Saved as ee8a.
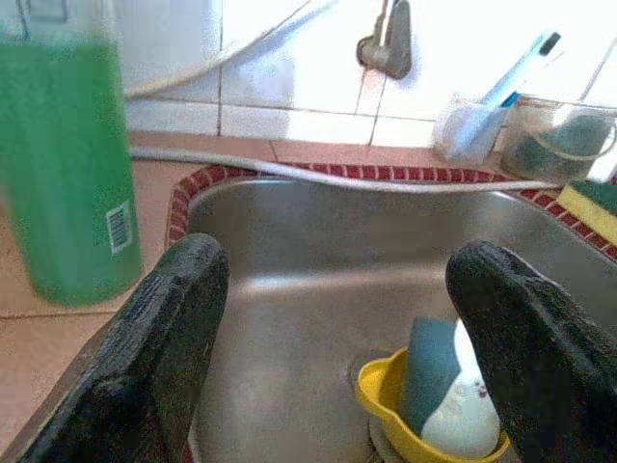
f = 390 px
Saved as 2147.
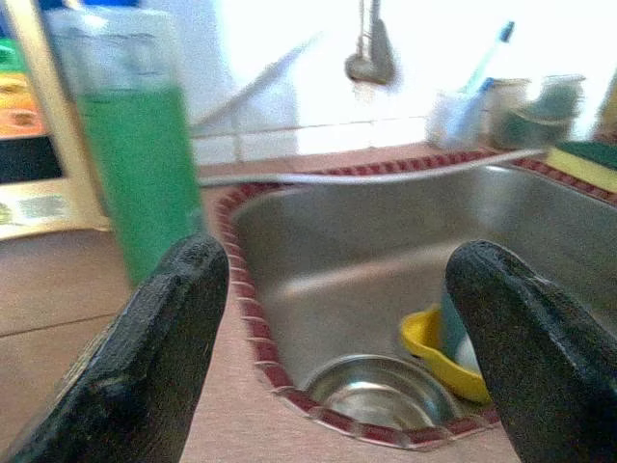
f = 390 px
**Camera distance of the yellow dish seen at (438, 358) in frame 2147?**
approx. 34.6 centimetres

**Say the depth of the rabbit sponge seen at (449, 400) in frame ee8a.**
approx. 28.2 centimetres

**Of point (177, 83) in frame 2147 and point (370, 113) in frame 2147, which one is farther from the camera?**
point (370, 113) in frame 2147

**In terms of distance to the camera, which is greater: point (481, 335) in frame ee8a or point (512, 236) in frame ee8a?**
point (512, 236) in frame ee8a

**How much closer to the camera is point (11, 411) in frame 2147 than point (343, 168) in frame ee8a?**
23.8 centimetres

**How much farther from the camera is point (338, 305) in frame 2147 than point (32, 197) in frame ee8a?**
30.9 centimetres

